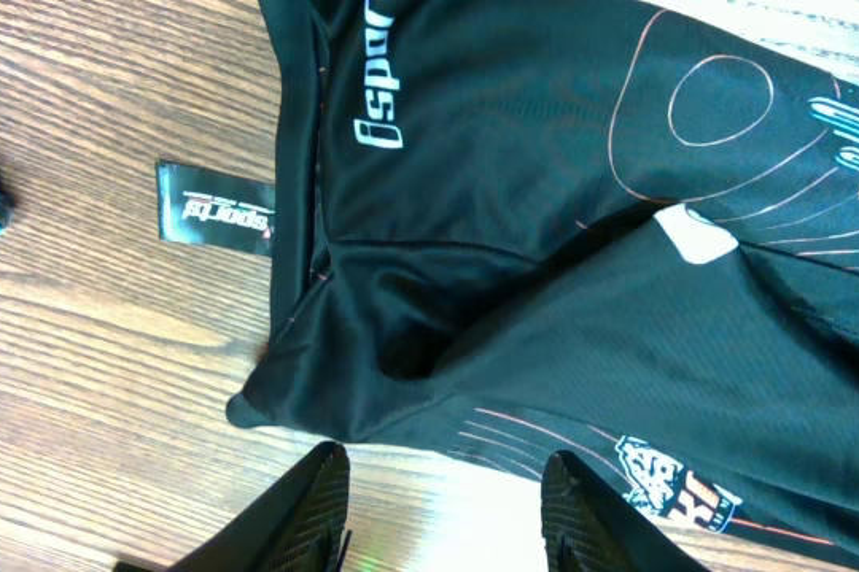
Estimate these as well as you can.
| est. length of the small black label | 1.7 inches |
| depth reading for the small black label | 7.5 inches |
